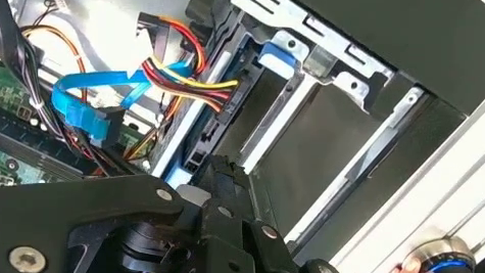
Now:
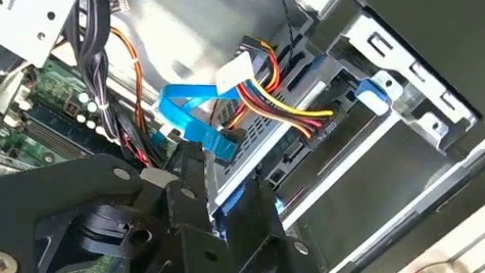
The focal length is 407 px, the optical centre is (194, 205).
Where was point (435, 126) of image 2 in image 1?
[354, 85]
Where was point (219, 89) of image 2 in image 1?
[128, 74]
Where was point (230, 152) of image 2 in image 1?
[105, 131]
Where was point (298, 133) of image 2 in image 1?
[211, 108]
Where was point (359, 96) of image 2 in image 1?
[262, 61]
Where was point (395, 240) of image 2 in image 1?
[331, 214]
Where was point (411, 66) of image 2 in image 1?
[305, 21]
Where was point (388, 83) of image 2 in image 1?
[291, 43]
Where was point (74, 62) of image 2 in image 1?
hidden
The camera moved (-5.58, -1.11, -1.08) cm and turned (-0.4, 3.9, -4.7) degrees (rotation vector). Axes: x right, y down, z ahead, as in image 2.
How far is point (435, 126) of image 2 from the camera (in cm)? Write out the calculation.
Same point in image 1: (354, 85)
Lens distortion: small
With the camera's turn undone = (354, 85) rotated by (0.4, -3.9, 4.7) degrees = (332, 97)
Parallax in x = 332 - 435 = -103 px
Pixels from centre = 332 - 194 = 138 px
Depth = (focal length * move right - pixels from centre * move ahead) / parallax = (407 * (-5.58) - 138 * (-1.08)) / (-103) = (-2271.06 - (-149.04)) / (-103) = -2122.02 / (-103) = 20.6 cm
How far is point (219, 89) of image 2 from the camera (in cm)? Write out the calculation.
Same point in image 1: (128, 74)
Lens distortion: small
With the camera's turn undone = (128, 74) rotated by (0.4, -3.9, 4.7) degrees = (110, 63)
Parallax in x = 110 - 219 = -109 px
Pixels from centre = 110 - 194 = -84 px
Depth = (focal length * move right - pixels from centre * move ahead) / parallax = (407 * (-5.58) - (-84) * (-1.08)) / (-109) = (-2271.06 - 90.72) / (-109) = -2361.78 / (-109) = 21.7 cm
